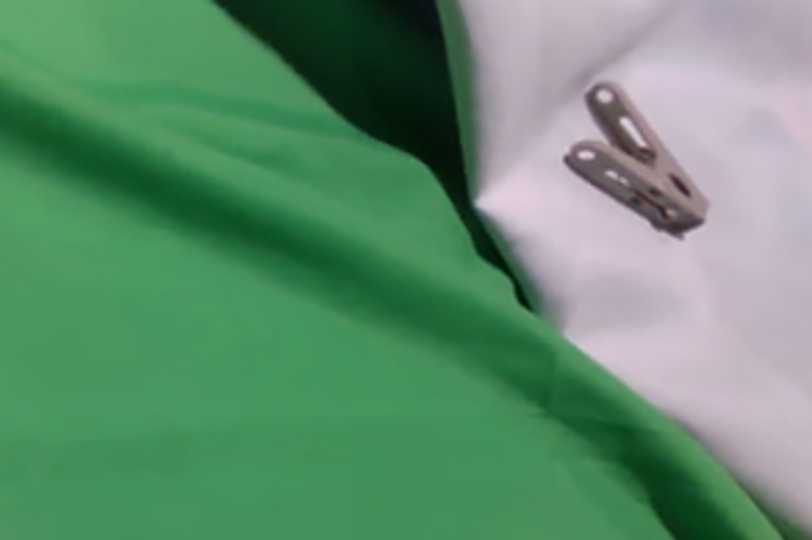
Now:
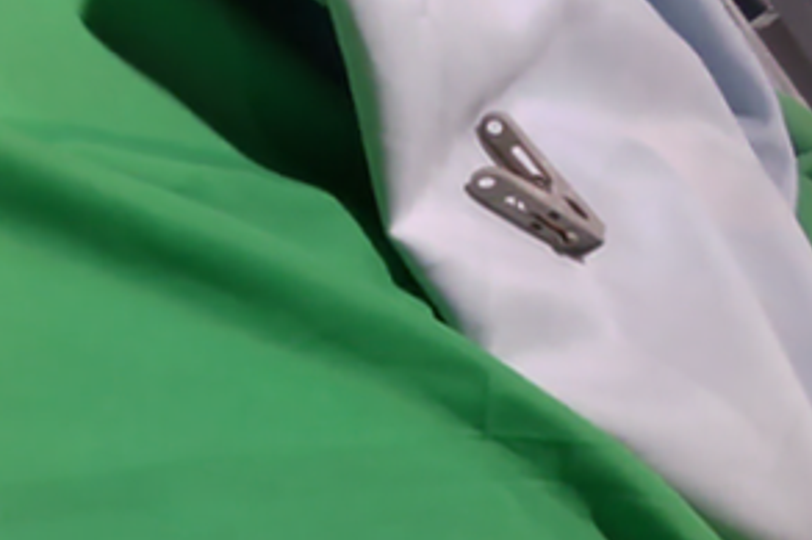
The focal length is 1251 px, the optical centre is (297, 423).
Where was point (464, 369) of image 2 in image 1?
[533, 349]
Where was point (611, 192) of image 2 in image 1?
[723, 167]
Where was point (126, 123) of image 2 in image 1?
[222, 83]
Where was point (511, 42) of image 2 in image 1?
[630, 12]
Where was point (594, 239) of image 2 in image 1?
[694, 217]
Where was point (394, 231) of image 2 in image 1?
[480, 204]
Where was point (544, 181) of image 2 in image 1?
[649, 155]
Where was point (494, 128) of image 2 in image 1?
[604, 97]
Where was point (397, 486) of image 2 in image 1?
[449, 460]
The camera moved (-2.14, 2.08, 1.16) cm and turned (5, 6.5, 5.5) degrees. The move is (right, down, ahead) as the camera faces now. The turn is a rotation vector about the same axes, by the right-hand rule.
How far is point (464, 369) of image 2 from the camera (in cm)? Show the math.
Match in image 1: (533, 349)
Lens distortion: small
Corrected for the turn = (533, 349) rotated by (-5, -6.5, -5.5) degrees = (385, 443)
Disparity in x = 385 − 464 = -79 px
Pixels from centre = 385 − 297 = 88 px
Depth = (focal length × move right − pixels from centre × move ahead) ÷ disparity = (1251 × (-2.14) − 88 × 1.16) ÷ (-79) = (-2677.14 − 102.08) ÷ (-79) = -2779.22 ÷ (-79) = 35.2 cm
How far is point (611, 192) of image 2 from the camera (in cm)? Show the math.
Match in image 1: (723, 167)
Lens distortion: small
Corrected for the turn = (723, 167) rotated by (-5, -6.5, -5.5) degrees = (545, 254)
Disparity in x = 545 − 611 = -66 px
Pixels from centre = 545 − 297 = 248 px
Depth = (focal length × move right − pixels from centre × move ahead) ÷ disparity = (1251 × (-2.14) − 248 × 1.16) ÷ (-66) = (-2677.14 − 287.68) ÷ (-66) = -2964.82 ÷ (-66) = 44.9 cm
